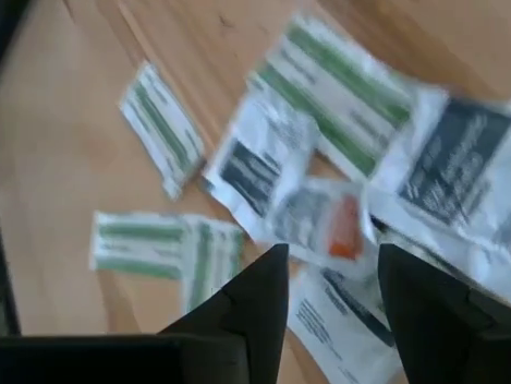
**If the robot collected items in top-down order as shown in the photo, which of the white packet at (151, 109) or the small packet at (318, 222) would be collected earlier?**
the white packet

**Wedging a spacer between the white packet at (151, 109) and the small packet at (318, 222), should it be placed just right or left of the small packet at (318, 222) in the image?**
left

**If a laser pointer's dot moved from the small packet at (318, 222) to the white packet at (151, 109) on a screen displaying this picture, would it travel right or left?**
left

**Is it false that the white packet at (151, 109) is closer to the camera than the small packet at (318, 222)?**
yes

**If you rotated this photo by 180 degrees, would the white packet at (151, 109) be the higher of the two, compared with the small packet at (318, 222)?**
no

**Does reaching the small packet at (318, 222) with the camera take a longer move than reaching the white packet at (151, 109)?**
no

